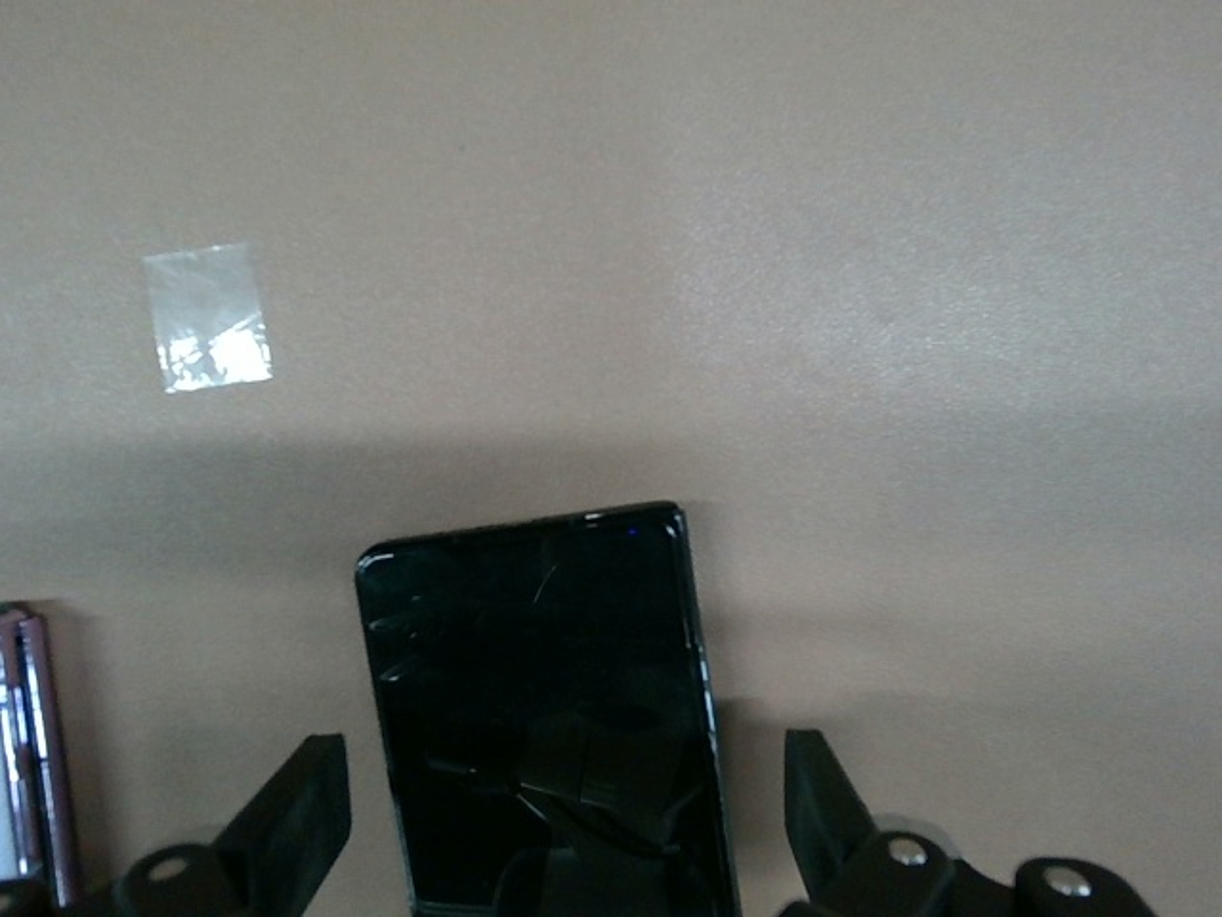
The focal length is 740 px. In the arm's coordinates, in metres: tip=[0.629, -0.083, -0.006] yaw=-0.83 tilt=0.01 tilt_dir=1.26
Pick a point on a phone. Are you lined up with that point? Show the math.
Phone: at (545, 709)
Where the gripper would land: (570, 746)
Offset right in the picture ≈ -0.004 m
Offset up in the picture ≈ 0.015 m
Picture right, in the arm's axes = (cos(yaw), sin(yaw)) = (cos(-0.83), sin(-0.83)) = (0.675, -0.738)
Picture up, in the arm's axes = (-sin(yaw), cos(yaw)) = (0.738, 0.675)
Move = offset right × picture right + offset up × picture up = -0.004 × (0.675, -0.738) + 0.015 × (0.738, 0.675) = (0.008, 0.013) m
Target = tip + move = (0.629, -0.083) + (0.008, 0.013) = (0.637, -0.070) m
Distance to move = √(0.008² + 0.013²) = 0.015 m
Lined up (within 0.02 m)? 0.015 < 0.02, so yes
